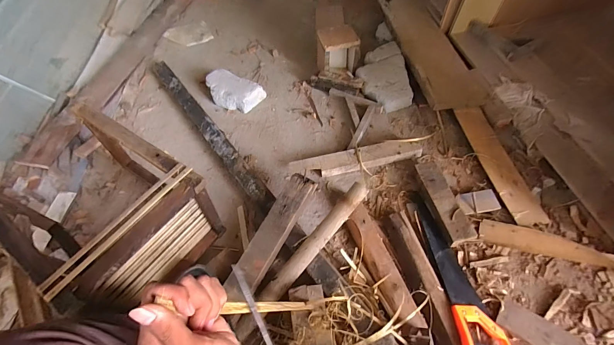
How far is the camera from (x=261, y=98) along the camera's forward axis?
108.6 cm

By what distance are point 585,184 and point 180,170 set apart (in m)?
1.00

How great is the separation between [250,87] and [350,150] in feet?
1.43

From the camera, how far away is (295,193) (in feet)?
2.48

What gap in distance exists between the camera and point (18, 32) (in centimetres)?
114.6

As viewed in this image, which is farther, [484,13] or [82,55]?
[82,55]

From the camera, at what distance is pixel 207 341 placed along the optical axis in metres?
0.24

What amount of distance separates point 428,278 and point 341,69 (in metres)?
0.79

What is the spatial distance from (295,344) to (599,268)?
747 mm

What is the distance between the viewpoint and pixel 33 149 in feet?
3.17

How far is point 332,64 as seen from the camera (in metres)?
1.13

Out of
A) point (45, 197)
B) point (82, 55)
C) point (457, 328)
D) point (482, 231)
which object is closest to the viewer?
point (457, 328)

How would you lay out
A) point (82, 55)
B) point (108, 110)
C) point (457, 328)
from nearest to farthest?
point (457, 328), point (108, 110), point (82, 55)

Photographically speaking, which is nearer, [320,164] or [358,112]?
[320,164]

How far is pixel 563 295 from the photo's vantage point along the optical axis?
0.70m

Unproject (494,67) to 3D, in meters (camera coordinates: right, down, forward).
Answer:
(0.664, -0.371, 1.050)

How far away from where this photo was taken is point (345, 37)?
103.5 cm

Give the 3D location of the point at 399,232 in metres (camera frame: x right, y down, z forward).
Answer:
(0.235, 0.153, 0.758)

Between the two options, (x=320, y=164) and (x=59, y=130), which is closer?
(x=320, y=164)

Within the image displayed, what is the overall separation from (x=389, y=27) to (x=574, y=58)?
25.79 inches

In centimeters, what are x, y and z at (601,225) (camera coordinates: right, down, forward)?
(73.3, 13.2, 73.9)

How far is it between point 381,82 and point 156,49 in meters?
0.98

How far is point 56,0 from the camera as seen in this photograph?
1.28m
